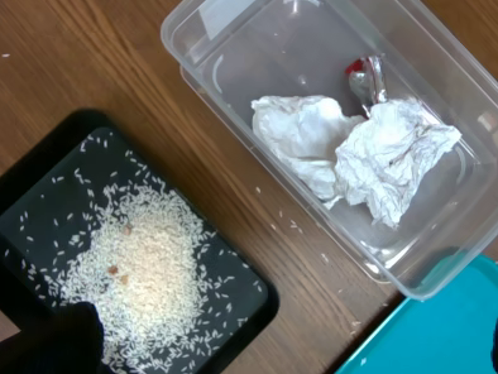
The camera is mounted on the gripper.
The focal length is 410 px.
Along where the gripper points, the separation between its tips and the black tray at 33,205 is 11.1 in.
Along the gripper's pointing direction, the teal tray at 420,364 lies ahead of the fingertips by 9.1 in.
From the hand's current position, the teal tray at 420,364 is to the right.
Seen from the wrist camera, the black tray at 33,205 is offset from the fingertips by 10.4 in left.
In the wrist camera image, pointing straight at the teal tray at 420,364 requires the gripper to move down.
